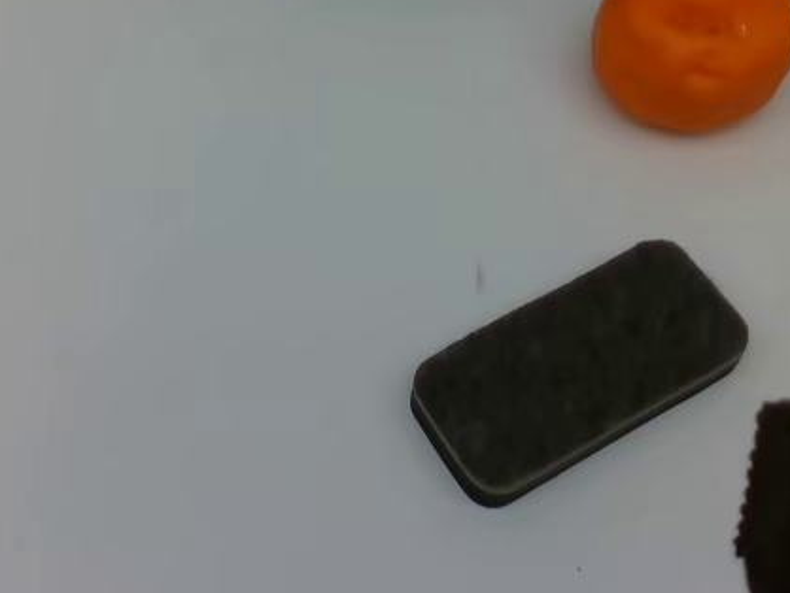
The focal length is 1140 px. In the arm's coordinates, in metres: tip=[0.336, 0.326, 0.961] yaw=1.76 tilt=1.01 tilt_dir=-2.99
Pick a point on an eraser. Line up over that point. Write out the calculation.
Eraser: pixel (581, 371)
Spot straight below the gripper: below the image
Gap right in the image ≈ 0.095 m
Gap up in the image ≈ 0.112 m
Image right, in the arm's axes = (cos(yaw), sin(yaw)) = (cos(1.76), sin(1.76)) = (-0.188, 0.982)
Image up, in the arm's axes = (-sin(yaw), cos(yaw)) = (-0.982, -0.188)
Move = gap right × image right + gap up × image up = 0.095 × (-0.188, 0.982) + 0.112 × (-0.982, -0.188) = (-0.128, 0.072) m
New position = tip + move = (0.336, 0.326) + (-0.128, 0.072) = (0.208, 0.398) m
Distance to move = √((-0.128)² + 0.072²) = 0.147 m
Lined up to begin with (within 0.02 m)? 0.147 ≥ 0.02, so no
